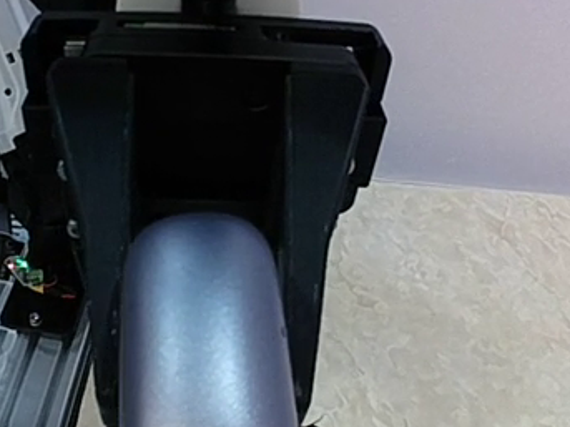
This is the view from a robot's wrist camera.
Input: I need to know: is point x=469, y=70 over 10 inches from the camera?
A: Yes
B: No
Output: A
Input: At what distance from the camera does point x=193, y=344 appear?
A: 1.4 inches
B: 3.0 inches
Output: B
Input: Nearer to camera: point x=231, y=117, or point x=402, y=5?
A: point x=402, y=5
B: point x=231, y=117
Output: B
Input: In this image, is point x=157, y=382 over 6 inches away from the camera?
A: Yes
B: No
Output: B
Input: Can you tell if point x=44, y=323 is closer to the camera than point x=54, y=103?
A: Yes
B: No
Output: B
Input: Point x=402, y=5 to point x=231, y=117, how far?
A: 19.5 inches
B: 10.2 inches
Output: A
